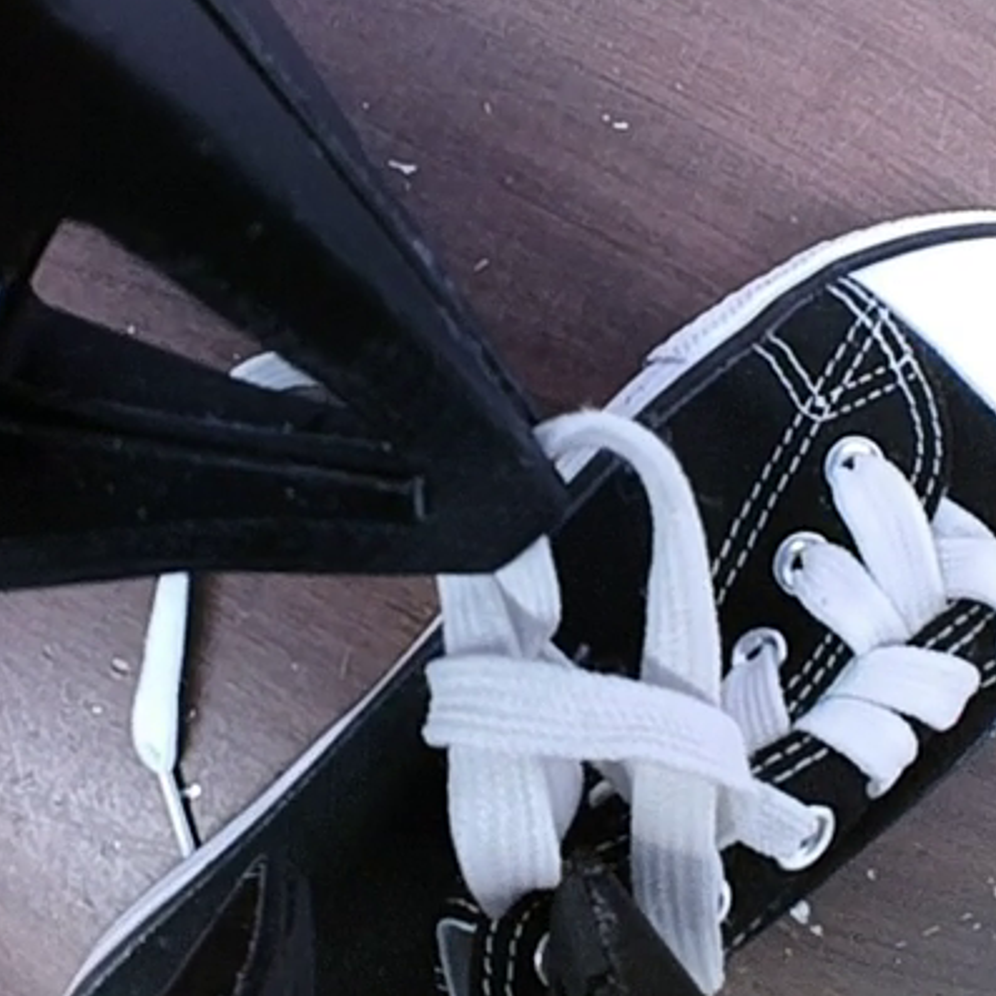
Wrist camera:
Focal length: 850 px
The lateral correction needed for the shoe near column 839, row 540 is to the right.
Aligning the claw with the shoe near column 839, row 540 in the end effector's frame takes 6.2cm to the right and 2.6cm up.
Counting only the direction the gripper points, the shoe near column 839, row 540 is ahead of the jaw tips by 3.9cm.
